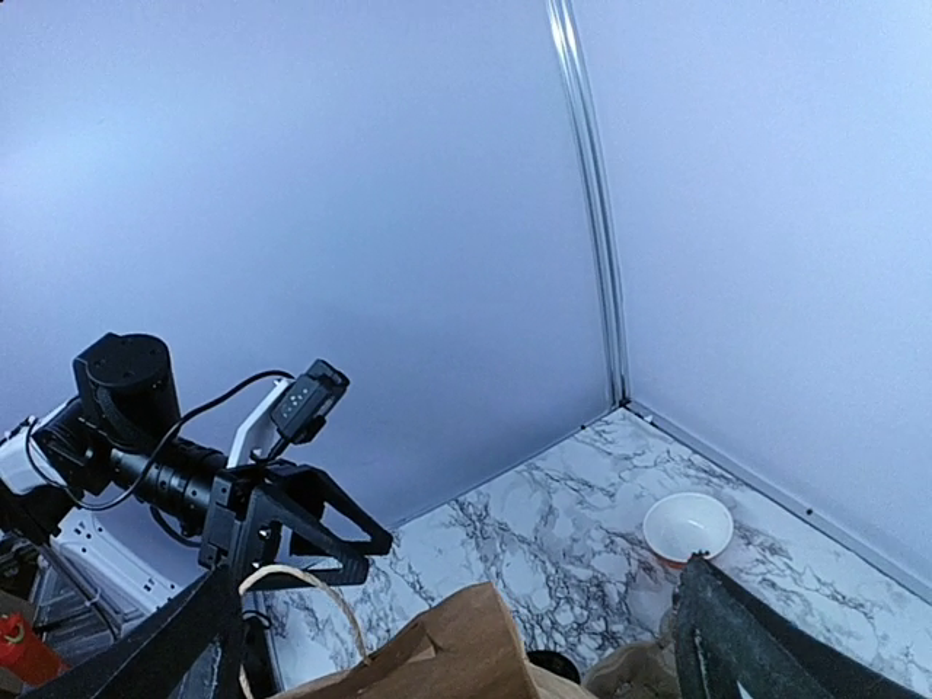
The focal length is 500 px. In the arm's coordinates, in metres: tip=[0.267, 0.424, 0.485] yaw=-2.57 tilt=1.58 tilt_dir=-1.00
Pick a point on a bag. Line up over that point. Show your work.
Bag: at (460, 651)
Going straight down, the gripper lands: below the image
Gap right in the image ≈ -0.043 m
Gap up in the image ≈ 0.105 m
Image right, in the arm's axes = (cos(yaw), sin(yaw)) = (cos(-2.57), sin(-2.57)) = (-0.841, -0.541)
Image up, in the arm's axes = (-sin(yaw), cos(yaw)) = (0.541, -0.841)
Move = gap right × image right + gap up × image up = -0.043 × (-0.841, -0.541) + 0.105 × (0.541, -0.841) = (0.093, -0.065) m
Target = tip + move = (0.267, 0.424) + (0.093, -0.065) = (0.360, 0.359) m
Length of the move = √(0.093² + (-0.065)²) = 0.113 m
Lined up before the move (within 0.02 m)? 0.113 ≥ 0.02, so no
